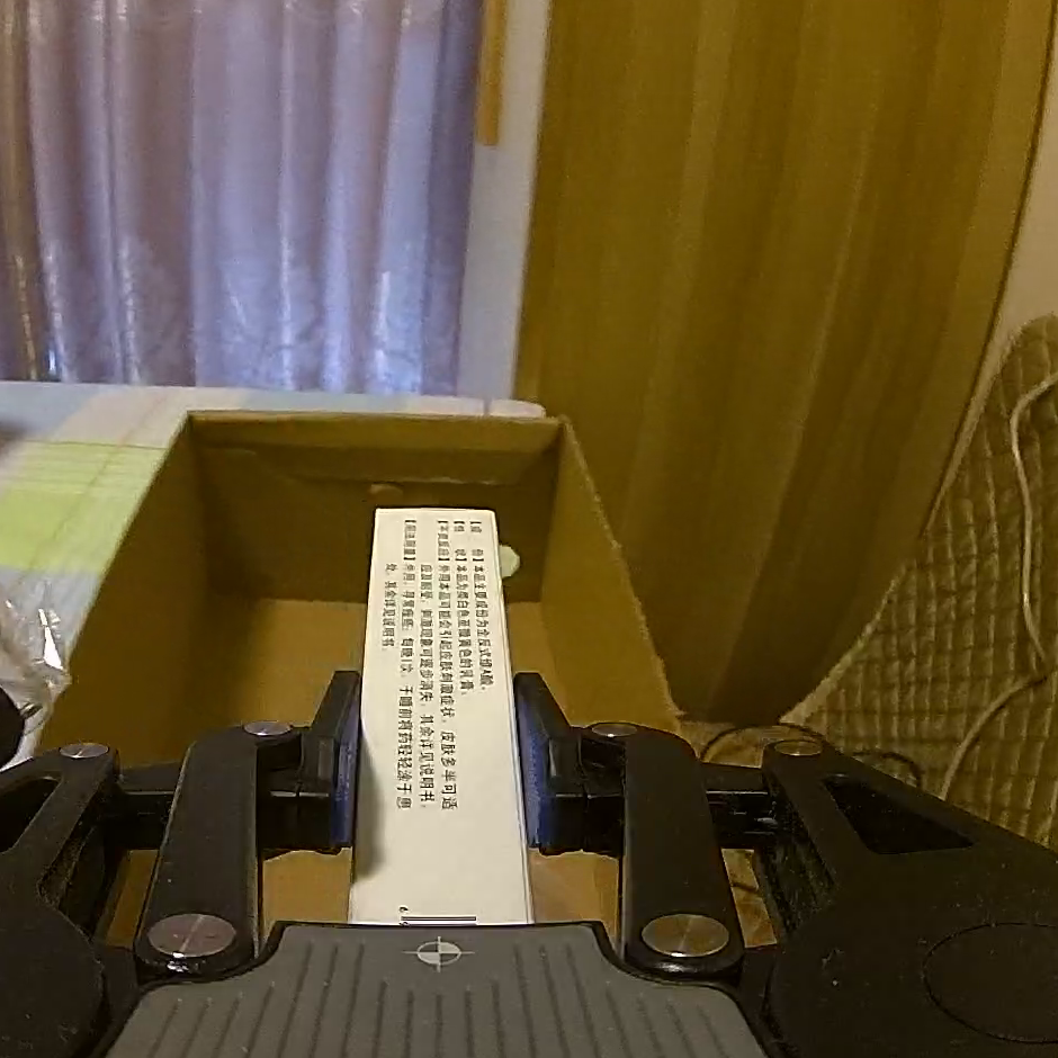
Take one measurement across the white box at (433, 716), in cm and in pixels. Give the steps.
Physical size ≈ 2.3 cm
Opposite edges: (361, 716), (513, 716)
Size in pixels = 513 − 361 = 152 px
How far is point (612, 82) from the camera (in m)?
0.631
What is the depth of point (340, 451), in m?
0.462
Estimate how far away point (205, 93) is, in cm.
139.3
